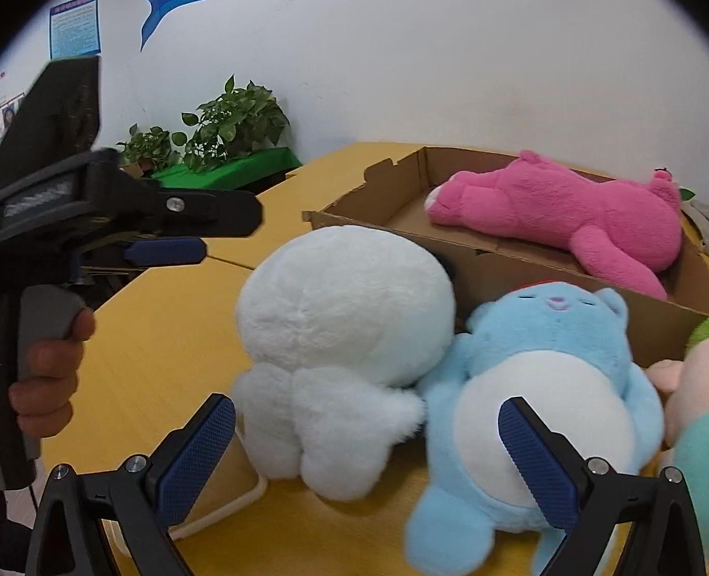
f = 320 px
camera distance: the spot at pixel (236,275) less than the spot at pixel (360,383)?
No
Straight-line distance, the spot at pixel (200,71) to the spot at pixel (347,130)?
95.2 centimeters or so.
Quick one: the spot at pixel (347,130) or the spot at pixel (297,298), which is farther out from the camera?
That's the spot at pixel (347,130).
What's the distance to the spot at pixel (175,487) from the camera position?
6.2 centimeters.
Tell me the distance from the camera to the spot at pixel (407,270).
Estimated at 19.2 centimeters.
